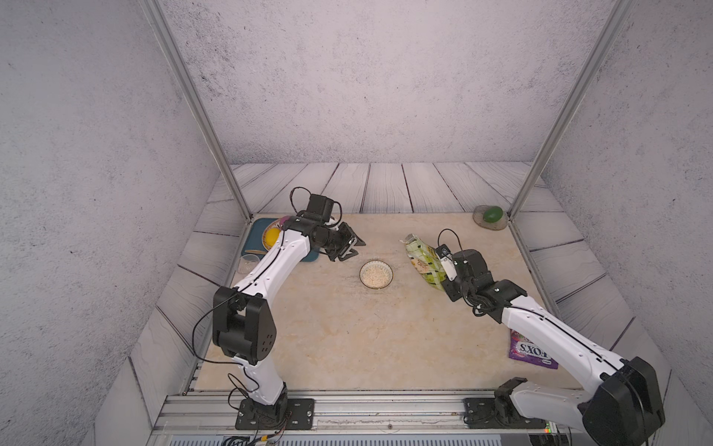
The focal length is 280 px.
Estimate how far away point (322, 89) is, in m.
0.880
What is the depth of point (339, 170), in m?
1.109
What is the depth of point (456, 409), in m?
0.761
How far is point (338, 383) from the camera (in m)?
0.804
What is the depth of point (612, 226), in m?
0.771
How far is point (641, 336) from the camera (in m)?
0.696
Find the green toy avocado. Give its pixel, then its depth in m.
(492, 214), 1.171 m
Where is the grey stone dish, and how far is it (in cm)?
(478, 213), 122.0 cm
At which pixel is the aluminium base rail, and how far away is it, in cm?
(341, 419), 74.0 cm
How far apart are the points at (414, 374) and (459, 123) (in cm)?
82.4
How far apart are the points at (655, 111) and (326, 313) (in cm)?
101.5
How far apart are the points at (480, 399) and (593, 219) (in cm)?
62.0
